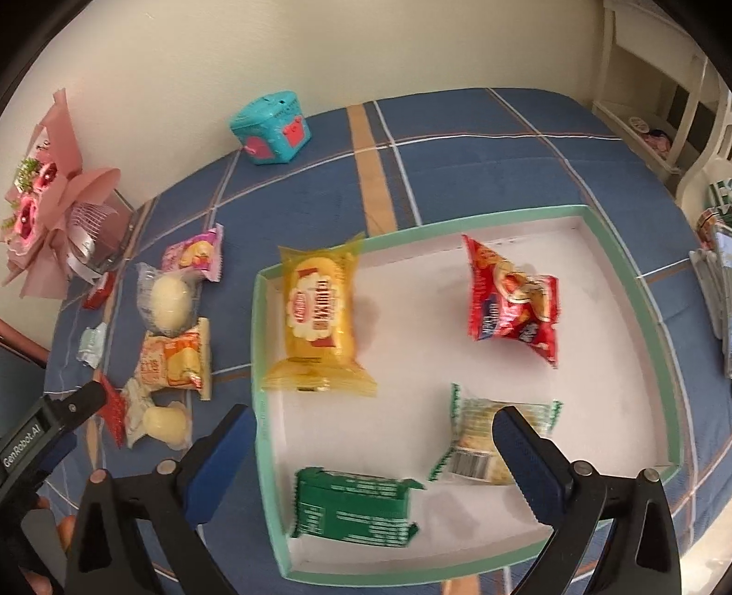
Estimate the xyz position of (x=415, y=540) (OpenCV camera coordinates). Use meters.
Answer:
(0.031, 0.153, 0.131)

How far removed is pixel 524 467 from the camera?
6.8 cm

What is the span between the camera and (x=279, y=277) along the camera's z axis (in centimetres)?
22.5

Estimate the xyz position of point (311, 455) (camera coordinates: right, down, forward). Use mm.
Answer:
(-39, 108, 172)

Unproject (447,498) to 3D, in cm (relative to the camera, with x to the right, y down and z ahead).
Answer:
(5.1, 12.4, 14.1)

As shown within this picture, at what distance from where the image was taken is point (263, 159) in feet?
1.131

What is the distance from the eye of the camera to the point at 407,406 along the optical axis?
175 mm

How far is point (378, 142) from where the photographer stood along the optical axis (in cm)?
31.5

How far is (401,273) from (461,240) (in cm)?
5.5

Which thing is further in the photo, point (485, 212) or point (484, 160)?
point (484, 160)

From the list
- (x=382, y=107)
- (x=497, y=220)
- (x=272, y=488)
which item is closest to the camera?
(x=272, y=488)

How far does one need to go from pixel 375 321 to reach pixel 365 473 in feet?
0.351

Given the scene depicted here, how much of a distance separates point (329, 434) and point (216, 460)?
0.120 m

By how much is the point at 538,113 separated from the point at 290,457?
52.6 cm

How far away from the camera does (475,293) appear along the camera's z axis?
157 millimetres

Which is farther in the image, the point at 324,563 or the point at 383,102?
the point at 383,102

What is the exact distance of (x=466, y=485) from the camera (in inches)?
5.60

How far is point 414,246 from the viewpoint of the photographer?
218 millimetres

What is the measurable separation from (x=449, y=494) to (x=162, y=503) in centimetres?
16.1

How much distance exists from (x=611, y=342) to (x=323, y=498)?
9.11 inches

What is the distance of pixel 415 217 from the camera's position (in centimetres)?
24.8

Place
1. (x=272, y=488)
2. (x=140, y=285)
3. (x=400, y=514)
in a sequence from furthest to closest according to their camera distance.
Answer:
(x=140, y=285), (x=272, y=488), (x=400, y=514)
